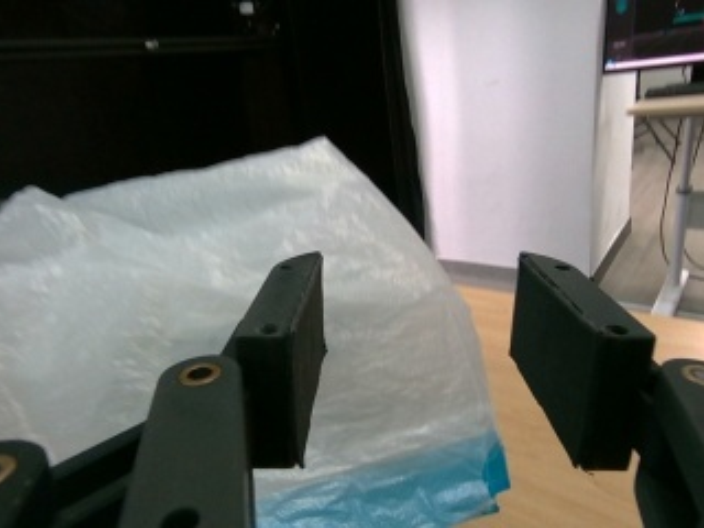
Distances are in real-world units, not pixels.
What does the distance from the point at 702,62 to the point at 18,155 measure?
1.951m

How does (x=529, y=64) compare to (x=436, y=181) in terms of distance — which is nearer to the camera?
(x=529, y=64)

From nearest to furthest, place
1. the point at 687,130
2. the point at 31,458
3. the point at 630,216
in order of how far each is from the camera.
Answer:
the point at 31,458 < the point at 687,130 < the point at 630,216

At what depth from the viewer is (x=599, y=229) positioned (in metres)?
1.855

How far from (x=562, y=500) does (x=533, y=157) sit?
1657mm

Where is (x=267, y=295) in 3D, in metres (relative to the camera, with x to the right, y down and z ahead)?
(-0.015, 0.006, 0.086)

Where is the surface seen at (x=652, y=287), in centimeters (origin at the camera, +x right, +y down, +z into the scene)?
(115.8, 8.9, 177.5)

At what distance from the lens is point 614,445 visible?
7.2 cm

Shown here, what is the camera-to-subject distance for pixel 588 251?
1.798m

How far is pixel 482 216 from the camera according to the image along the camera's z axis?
6.472 ft

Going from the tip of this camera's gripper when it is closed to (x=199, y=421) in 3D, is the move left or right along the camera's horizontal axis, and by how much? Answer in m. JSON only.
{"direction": "left", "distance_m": 0.034}

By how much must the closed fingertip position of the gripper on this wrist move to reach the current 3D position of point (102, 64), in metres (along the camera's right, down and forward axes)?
(-0.631, -0.500, 1.099)

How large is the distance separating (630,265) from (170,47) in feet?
6.211

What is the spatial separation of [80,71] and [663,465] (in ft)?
4.601

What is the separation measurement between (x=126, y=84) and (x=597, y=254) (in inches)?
67.88

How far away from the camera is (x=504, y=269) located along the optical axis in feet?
6.562

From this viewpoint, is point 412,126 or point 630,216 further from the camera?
point 630,216

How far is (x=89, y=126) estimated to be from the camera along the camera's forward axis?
1.219m

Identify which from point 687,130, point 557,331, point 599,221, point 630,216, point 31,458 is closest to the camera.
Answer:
point 31,458

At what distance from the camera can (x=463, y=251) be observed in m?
2.088

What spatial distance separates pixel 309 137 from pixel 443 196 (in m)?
0.641

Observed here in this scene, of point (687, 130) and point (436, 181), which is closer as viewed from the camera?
point (687, 130)

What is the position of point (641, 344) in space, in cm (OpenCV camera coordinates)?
(4.2, 1.2, 6.7)

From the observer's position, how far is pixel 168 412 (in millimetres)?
62

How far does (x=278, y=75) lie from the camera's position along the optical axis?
64.22 inches

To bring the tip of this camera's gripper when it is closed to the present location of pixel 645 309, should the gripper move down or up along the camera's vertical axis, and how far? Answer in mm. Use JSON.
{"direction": "down", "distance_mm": 154}

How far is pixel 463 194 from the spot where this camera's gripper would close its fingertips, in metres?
1.951
